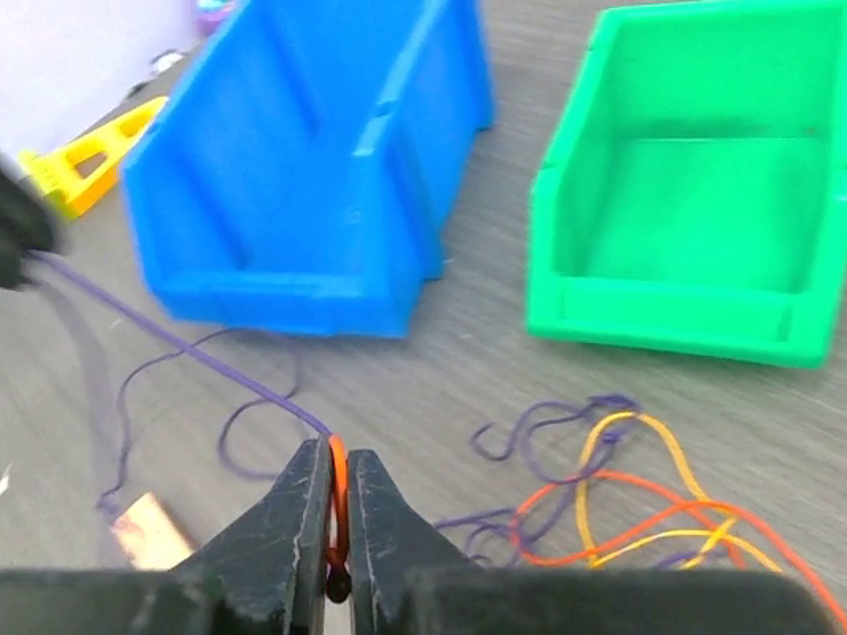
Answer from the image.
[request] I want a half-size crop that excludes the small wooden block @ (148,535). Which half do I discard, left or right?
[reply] left
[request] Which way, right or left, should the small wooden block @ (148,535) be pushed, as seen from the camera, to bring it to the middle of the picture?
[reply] right
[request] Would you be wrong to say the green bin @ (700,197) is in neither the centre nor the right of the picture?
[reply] yes
